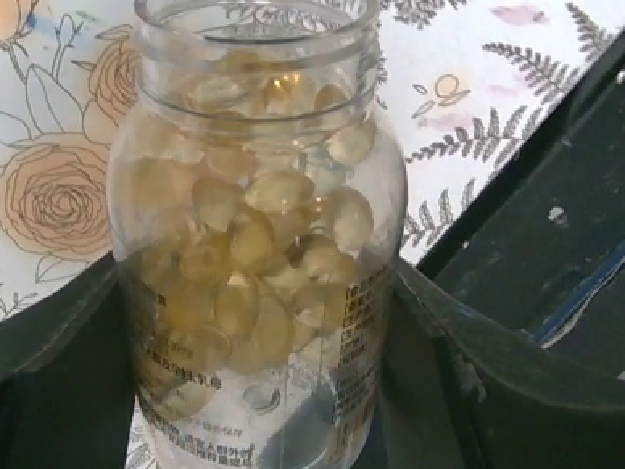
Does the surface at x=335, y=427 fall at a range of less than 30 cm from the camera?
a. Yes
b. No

a.

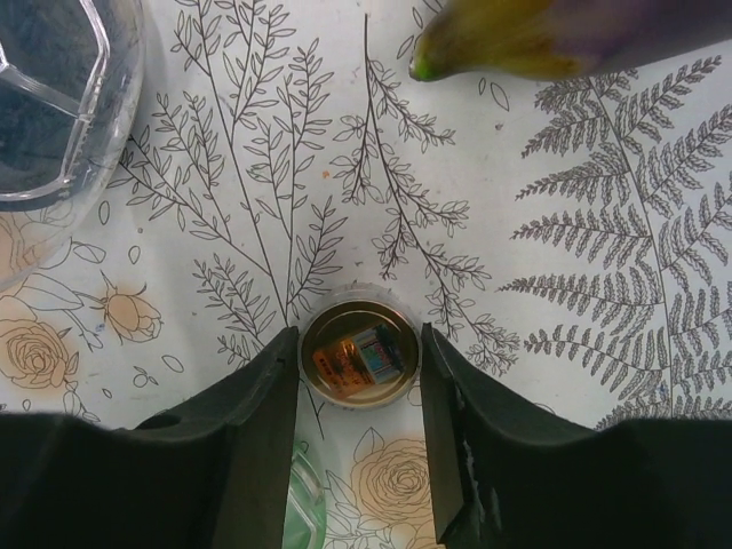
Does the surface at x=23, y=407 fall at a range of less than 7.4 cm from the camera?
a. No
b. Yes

a.

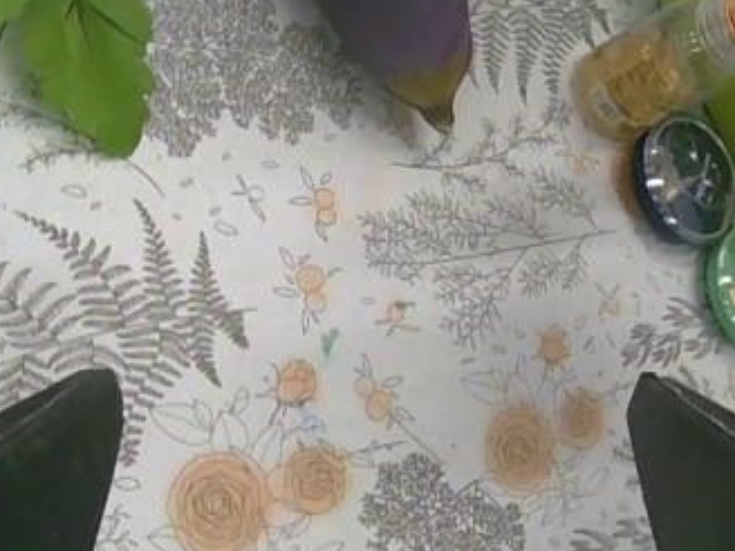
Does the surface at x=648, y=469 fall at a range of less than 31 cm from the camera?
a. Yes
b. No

a.

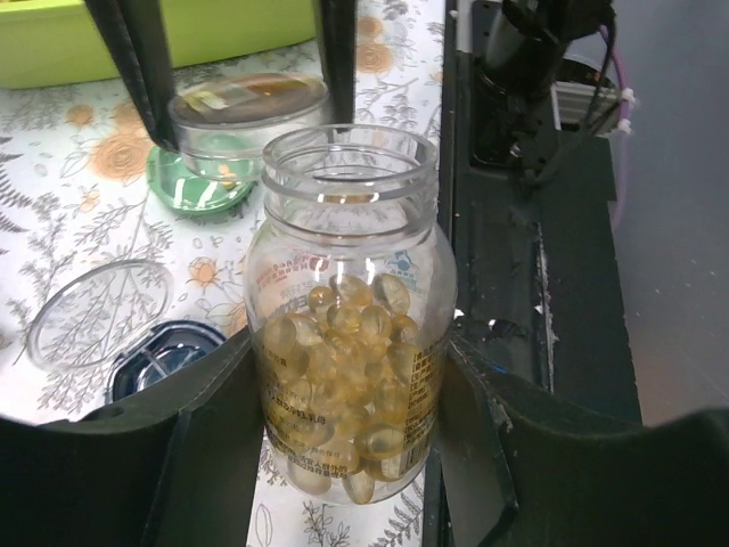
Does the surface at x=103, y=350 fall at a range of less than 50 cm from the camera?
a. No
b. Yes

b.

